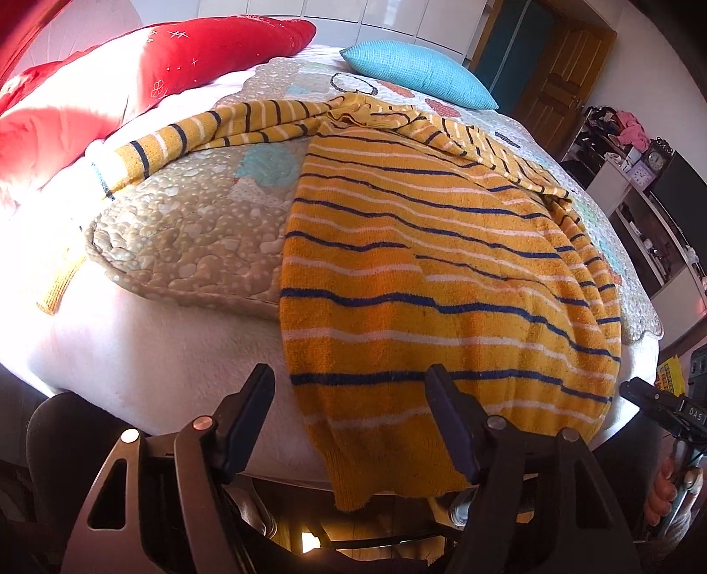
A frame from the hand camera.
Question: Judging from the image, how far is pixel (x=420, y=153) from pixel (x=243, y=381)?
A: 157 millimeters B: 428 millimeters C: 706 millimeters D: 259 millimeters
Answer: D

Question: Please report how much more distance separates the camera from pixel (x=420, y=153) than from pixel (x=472, y=437).
A: 180 millimeters B: 338 millimeters C: 96 millimeters D: 635 millimeters
Answer: A

Question: Please estimate how far pixel (x=454, y=148) lies from pixel (x=356, y=288).
A: 257 millimeters B: 508 millimeters C: 361 millimeters
Answer: A

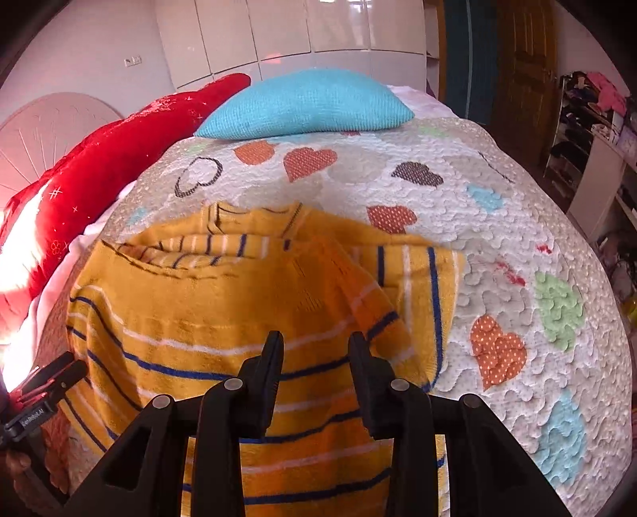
Question: Judging from the image, how far is pixel (x=459, y=343) from pixel (x=143, y=199)?
A: 1768 millimeters B: 1197 millimeters C: 810 millimeters D: 548 millimeters
Answer: D

Question: Please report how much more distance separates the camera from pixel (x=425, y=185) than from pixel (x=459, y=343).
A: 128 millimeters B: 66 millimeters
Answer: A

Question: Please estimate how far pixel (x=425, y=185) lies from pixel (x=253, y=73).
A: 431 millimeters B: 1972 millimeters C: 922 millimeters
Answer: B

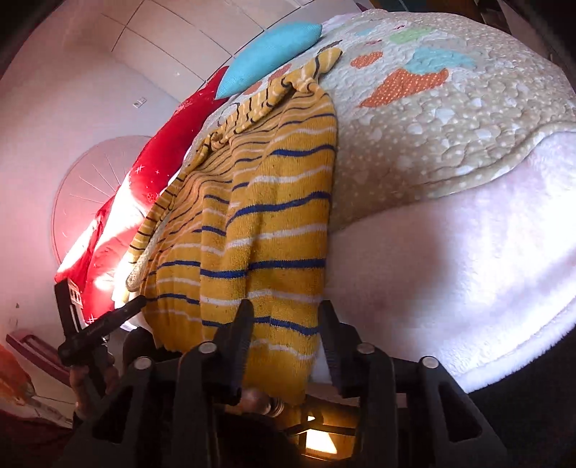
Question: Judging from the image, how far is pixel (x=389, y=120) from pixel (x=124, y=258)?
A: 1354 millimeters B: 2955 millimeters C: 620 millimeters
Answer: C

Question: Please report how much more distance separates the camera from pixel (x=145, y=130) than from pixel (x=407, y=133).
A: 1442 millimeters B: 4039 millimeters C: 2414 millimeters D: 862 millimeters
Answer: A

Question: Please estimate how far pixel (x=341, y=225) lies from pixel (x=407, y=133).
A: 160 millimeters B: 83 millimeters
Answer: B

